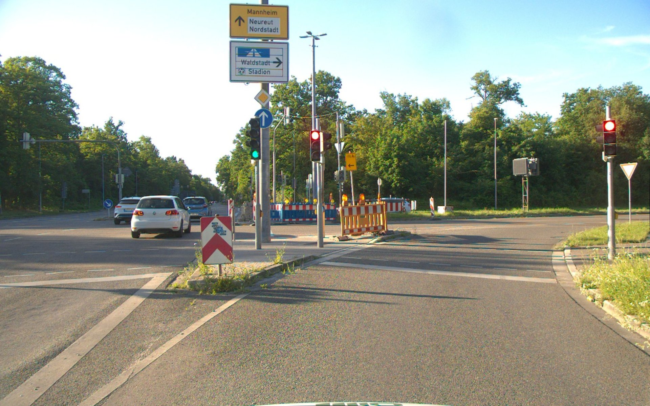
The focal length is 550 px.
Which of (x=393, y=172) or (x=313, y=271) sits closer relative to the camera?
(x=313, y=271)

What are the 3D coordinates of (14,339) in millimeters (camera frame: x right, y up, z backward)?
(-3357, -1421, -5809)

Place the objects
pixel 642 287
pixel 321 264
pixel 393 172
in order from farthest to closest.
1. pixel 393 172
2. pixel 321 264
3. pixel 642 287

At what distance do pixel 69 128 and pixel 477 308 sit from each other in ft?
252

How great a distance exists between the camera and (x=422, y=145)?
7255 centimetres

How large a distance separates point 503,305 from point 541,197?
63593 millimetres

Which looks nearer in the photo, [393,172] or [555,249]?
[555,249]

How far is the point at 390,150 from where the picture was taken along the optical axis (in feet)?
204

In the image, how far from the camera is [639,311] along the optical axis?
273 inches

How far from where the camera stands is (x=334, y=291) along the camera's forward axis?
8.58m

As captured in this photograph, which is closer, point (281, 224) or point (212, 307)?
point (212, 307)

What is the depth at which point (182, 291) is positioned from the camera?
852 cm

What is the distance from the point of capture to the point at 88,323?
6465mm

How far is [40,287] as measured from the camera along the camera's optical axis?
8.86m

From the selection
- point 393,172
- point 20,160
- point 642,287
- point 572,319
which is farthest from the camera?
point 20,160

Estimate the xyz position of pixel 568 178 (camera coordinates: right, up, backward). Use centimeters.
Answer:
(3215, 269, -7381)

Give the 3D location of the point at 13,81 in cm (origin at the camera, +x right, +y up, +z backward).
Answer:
(-3912, 1396, -6742)

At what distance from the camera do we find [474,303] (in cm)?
791

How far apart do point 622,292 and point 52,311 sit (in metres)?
7.74

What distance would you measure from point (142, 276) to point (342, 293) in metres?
4.09

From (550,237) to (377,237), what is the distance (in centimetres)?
700

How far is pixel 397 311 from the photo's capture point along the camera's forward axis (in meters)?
7.32

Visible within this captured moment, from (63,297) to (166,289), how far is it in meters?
1.47
